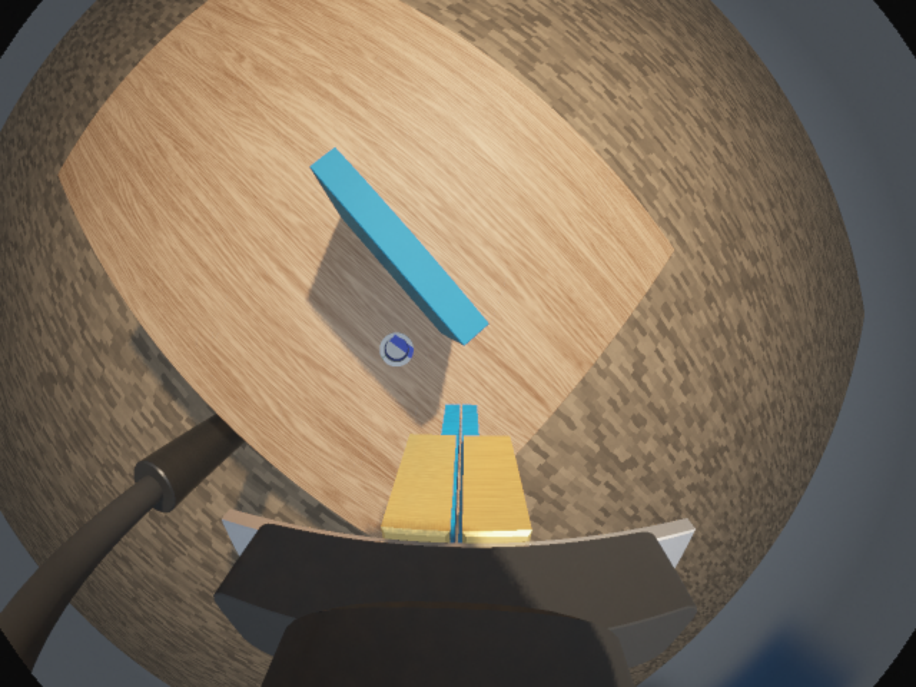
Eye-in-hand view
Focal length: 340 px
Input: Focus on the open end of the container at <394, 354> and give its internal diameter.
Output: 0.028 m
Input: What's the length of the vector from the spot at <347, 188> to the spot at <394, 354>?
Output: 0.206 m
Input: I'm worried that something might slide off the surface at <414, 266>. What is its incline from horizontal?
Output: 0 degrees
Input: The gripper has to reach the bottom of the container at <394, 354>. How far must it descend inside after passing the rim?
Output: 0.019 m
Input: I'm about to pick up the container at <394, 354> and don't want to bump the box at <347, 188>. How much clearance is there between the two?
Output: 0.031 m
